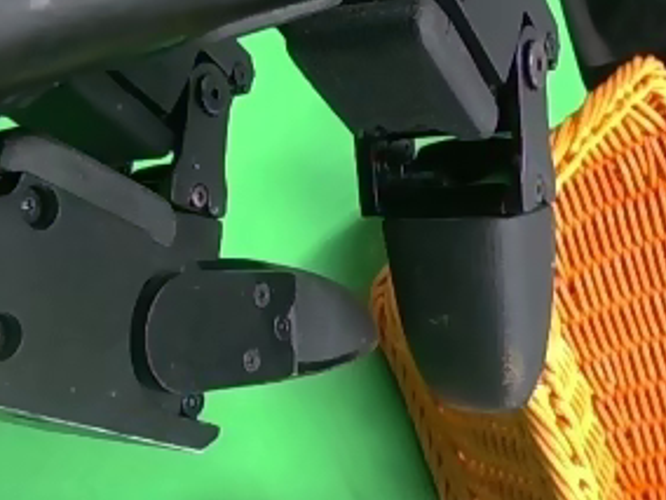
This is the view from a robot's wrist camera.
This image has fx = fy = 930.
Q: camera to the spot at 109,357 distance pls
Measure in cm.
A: 9.9 centimeters
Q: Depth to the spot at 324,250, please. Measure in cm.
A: 33.7 centimeters
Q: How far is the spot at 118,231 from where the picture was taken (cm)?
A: 10.1 centimeters
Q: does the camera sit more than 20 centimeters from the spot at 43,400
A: no
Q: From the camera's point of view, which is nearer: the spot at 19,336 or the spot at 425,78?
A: the spot at 19,336
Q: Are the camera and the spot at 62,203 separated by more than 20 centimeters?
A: no
